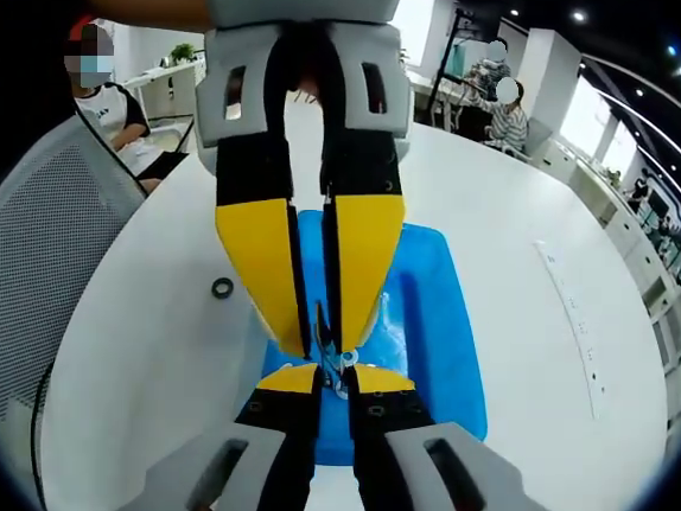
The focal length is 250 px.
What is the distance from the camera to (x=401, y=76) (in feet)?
0.247

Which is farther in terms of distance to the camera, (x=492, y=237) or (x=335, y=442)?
(x=492, y=237)

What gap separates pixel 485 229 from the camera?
31.3 centimetres

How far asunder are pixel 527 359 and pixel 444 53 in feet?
6.183

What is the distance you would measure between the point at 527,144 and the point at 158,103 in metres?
4.394

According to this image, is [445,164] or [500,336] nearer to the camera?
[500,336]

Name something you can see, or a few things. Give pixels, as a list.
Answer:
- tweezers (333, 352)

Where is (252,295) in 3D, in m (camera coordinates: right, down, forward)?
(-0.024, 0.011, 0.066)

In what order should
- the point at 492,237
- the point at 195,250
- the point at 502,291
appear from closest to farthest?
the point at 195,250, the point at 502,291, the point at 492,237

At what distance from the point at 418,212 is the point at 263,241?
27.5cm

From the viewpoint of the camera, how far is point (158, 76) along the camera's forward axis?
65.23 inches

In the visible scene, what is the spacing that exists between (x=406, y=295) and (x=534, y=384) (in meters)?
0.166

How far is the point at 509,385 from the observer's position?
16.4cm

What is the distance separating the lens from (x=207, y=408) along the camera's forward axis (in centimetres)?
12.7

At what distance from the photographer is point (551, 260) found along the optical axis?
29.8 centimetres

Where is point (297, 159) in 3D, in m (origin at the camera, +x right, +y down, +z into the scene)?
(-0.065, -0.144, 0.354)

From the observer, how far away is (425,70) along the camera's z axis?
9.932 ft

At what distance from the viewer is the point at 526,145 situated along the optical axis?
1.566m
